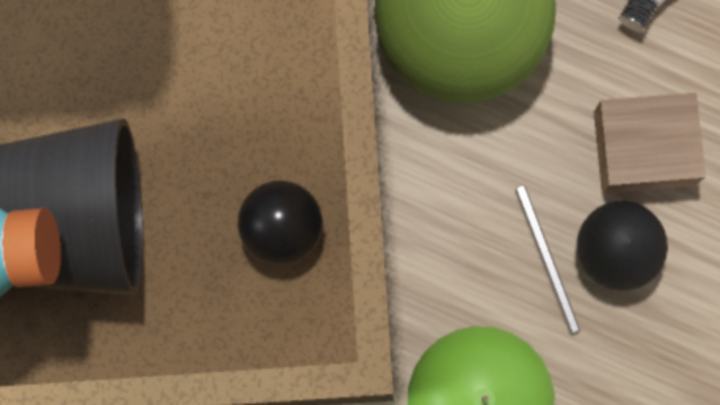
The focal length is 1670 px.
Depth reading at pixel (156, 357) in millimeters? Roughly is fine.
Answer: 747 mm.
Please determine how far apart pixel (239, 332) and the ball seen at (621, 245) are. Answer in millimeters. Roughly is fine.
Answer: 174 mm.
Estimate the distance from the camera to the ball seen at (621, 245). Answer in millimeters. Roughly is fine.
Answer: 712 mm.
